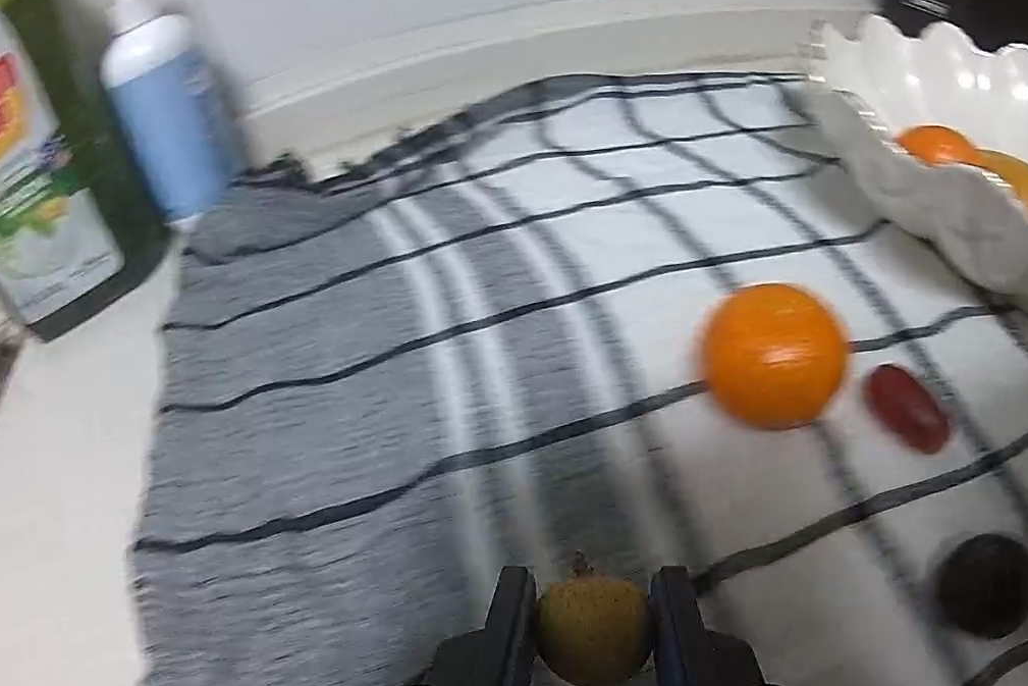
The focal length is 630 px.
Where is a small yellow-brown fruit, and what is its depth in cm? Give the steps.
Position in the image: (596, 637)
Edges: (540, 597), (645, 659)
Apparent span = √((645 - 540)² + (659 - 597)²) = 122 px
Actual span ≈ 2.2 cm
Depth = focal length · actual span / apparent span = 630 · 2.2 / 122 = 11.4 cm
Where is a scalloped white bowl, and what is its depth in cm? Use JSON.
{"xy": [873, 86], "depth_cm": 29.8}
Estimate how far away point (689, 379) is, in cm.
20.6
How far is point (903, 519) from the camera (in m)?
0.17
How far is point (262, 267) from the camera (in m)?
0.27
